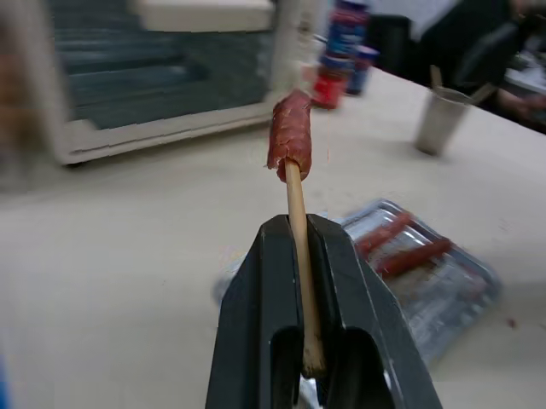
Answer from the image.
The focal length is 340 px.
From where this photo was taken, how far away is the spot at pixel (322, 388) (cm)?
7 centimeters or so.

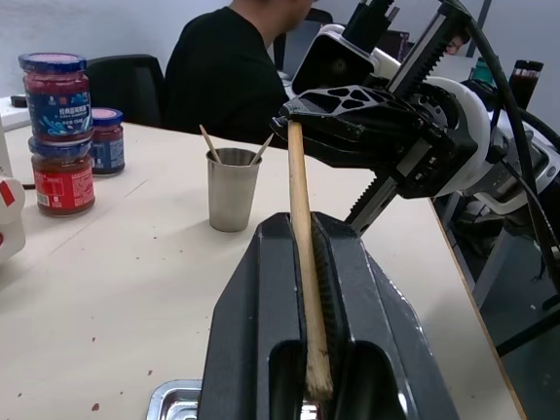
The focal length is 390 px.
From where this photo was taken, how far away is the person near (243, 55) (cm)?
89 centimeters or so.

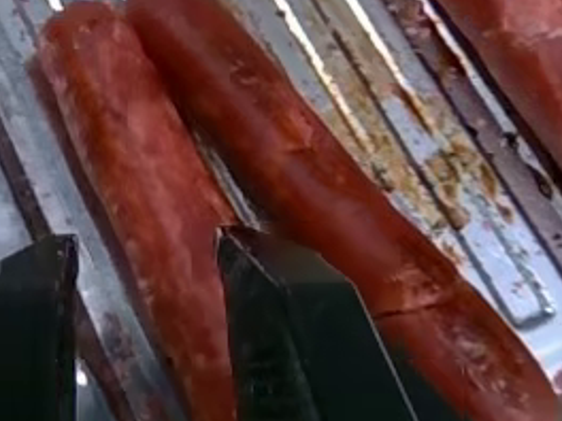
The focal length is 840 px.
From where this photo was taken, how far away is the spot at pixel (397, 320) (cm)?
13 centimeters or so.

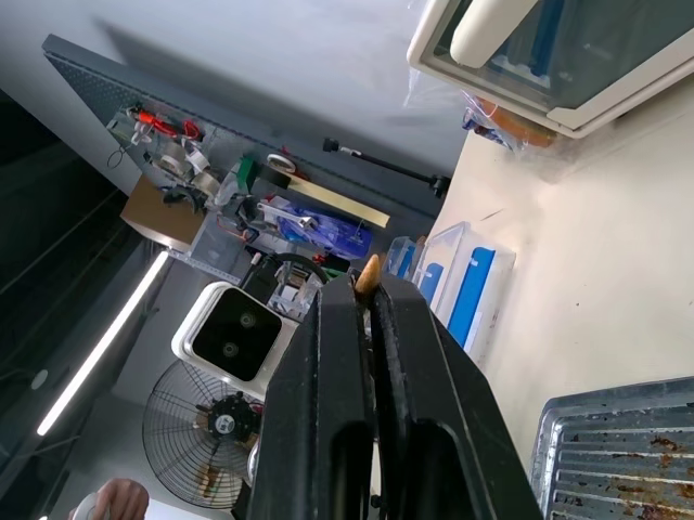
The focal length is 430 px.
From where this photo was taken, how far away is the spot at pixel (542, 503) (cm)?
27 centimeters or so.

